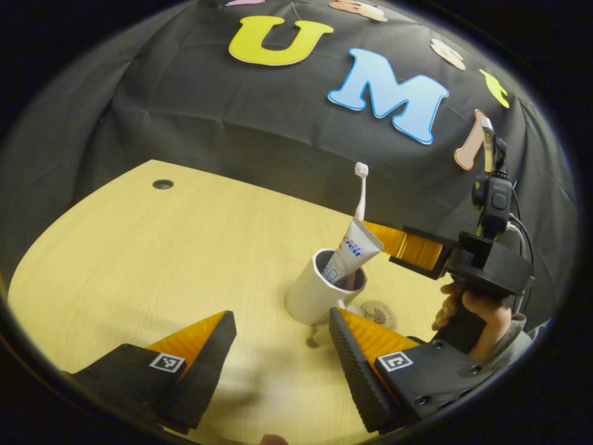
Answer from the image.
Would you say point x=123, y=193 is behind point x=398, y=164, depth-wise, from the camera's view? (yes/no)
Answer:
No
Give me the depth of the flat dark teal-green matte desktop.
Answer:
The camera can't see the flat dark teal-green matte desktop from here.
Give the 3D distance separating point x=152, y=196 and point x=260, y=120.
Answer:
20.7 in
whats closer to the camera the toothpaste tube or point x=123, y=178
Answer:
The toothpaste tube
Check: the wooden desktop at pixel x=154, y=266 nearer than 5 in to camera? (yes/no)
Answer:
No
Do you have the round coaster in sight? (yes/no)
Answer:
Yes
